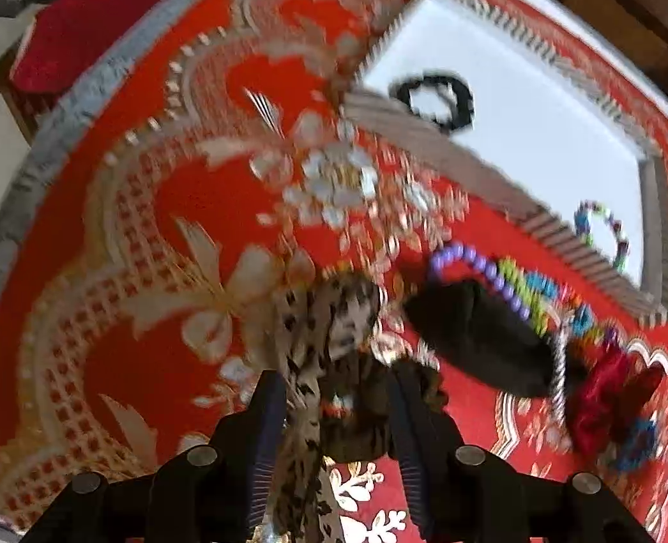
Please identify which of the spot at pixel [25, 439] and the spot at pixel [531, 471] is nearest the camera.
a. the spot at pixel [25, 439] b. the spot at pixel [531, 471]
Answer: a. the spot at pixel [25, 439]
The spot at pixel [116, 275] closer than 50 centimetres to the lens?
a. Yes b. No
Answer: a. Yes
Camera distance of the spot at pixel [534, 85]?
a. 33 centimetres b. 52 centimetres
Answer: a. 33 centimetres
distance camera the spot at pixel [30, 428]
a. 15 centimetres b. 142 centimetres c. 31 centimetres d. 67 centimetres
Answer: a. 15 centimetres
what depth is the spot at pixel [16, 376] at
a. 10 centimetres b. 15 centimetres
Answer: b. 15 centimetres
Range to the spot at pixel [188, 194]?
a. 35 centimetres b. 60 centimetres c. 100 centimetres d. 21 centimetres
Answer: d. 21 centimetres
Work out how far the spot at pixel [16, 376] is from the spot at pixel [534, 85].
a. 49 centimetres b. 10 centimetres c. 22 centimetres
Answer: a. 49 centimetres
